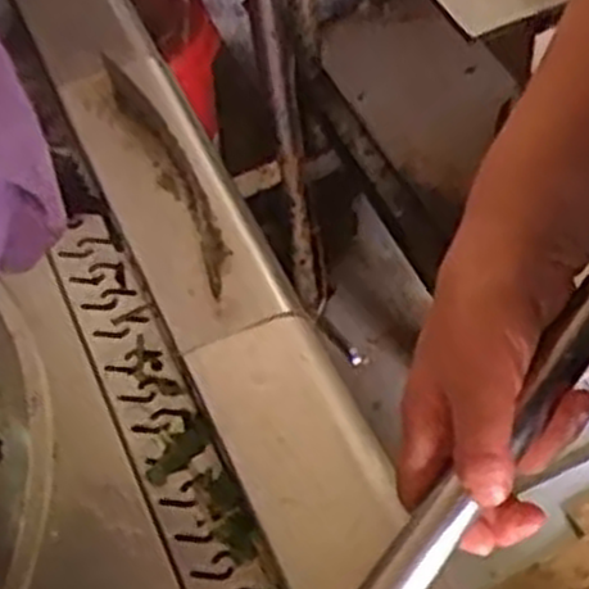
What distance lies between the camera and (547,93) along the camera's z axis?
1.397ft

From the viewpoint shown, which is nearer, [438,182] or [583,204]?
[583,204]

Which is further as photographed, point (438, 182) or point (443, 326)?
point (438, 182)

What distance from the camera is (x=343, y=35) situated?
1.642 meters

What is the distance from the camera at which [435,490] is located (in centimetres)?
43.4

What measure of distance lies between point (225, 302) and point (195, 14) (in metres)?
0.637

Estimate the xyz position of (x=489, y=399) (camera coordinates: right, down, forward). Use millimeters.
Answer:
(81, 44, 414)

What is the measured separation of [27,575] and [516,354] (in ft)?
1.000

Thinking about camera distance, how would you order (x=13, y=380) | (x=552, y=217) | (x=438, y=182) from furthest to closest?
(x=438, y=182) → (x=13, y=380) → (x=552, y=217)

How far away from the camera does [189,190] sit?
65.1 centimetres

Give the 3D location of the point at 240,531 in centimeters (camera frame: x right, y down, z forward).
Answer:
(-3.0, 13.4, 55.9)

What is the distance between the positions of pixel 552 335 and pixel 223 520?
8.88 inches

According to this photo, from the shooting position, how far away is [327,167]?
1729mm

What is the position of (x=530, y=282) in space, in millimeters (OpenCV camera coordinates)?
(100, -4, 424)

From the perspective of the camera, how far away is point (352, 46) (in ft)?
5.381

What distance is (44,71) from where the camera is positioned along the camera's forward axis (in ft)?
2.631

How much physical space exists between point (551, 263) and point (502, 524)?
11.6 cm

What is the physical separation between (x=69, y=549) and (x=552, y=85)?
13.99 inches

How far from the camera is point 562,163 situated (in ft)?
1.370

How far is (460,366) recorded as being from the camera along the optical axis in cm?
42.0

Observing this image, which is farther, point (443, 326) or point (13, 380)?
point (13, 380)

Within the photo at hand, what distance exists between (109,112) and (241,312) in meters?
0.194

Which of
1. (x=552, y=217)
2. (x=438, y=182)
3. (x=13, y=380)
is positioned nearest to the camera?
(x=552, y=217)
